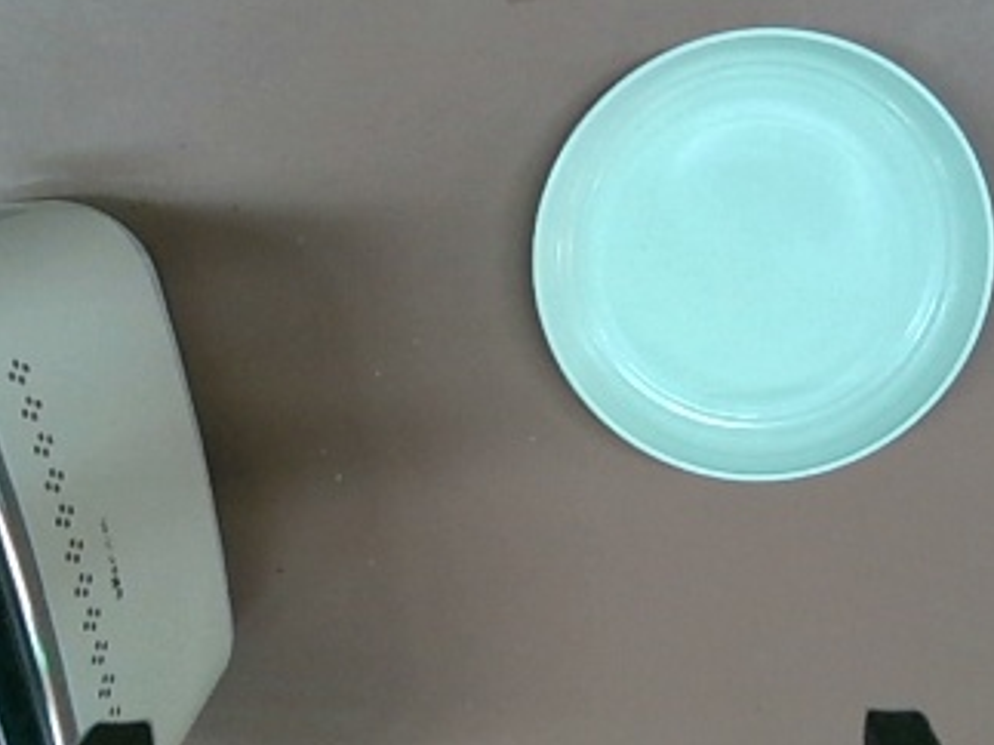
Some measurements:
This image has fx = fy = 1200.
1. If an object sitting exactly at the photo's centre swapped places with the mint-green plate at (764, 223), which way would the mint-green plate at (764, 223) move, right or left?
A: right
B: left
B
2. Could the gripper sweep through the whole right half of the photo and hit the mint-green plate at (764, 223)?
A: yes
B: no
A
